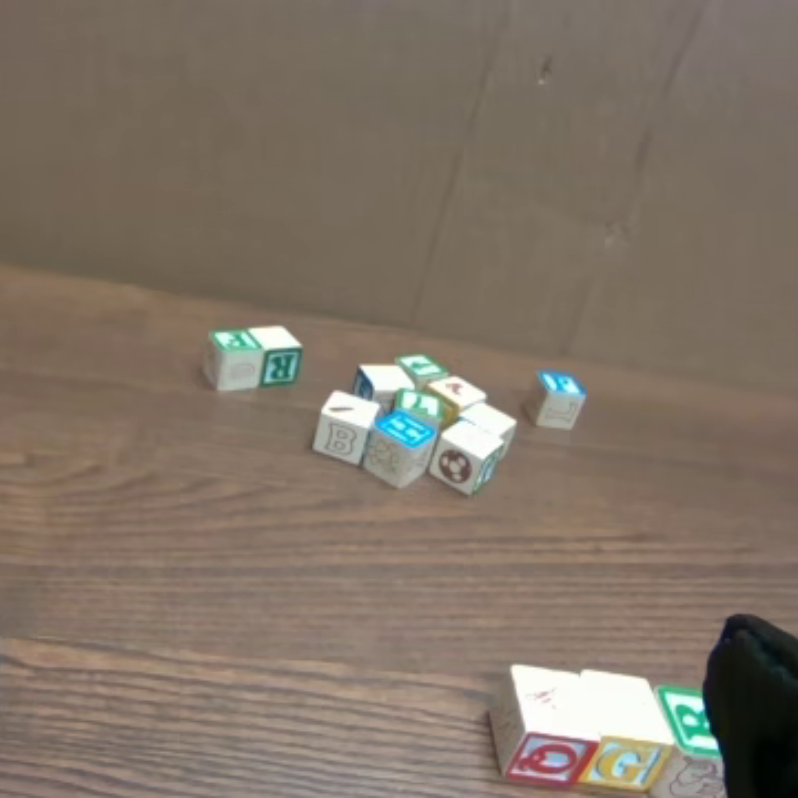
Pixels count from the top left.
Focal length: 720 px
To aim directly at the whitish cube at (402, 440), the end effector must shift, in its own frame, down.
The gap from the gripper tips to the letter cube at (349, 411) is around 342 mm.
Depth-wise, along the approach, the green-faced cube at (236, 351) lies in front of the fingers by 370 mm.
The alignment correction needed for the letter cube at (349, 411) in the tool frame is 15 mm right and 125 mm down.
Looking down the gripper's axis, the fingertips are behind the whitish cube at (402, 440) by 294 mm.
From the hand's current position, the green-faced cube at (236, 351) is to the left.
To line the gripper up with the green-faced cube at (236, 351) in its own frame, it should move 58 mm left and 108 mm down.
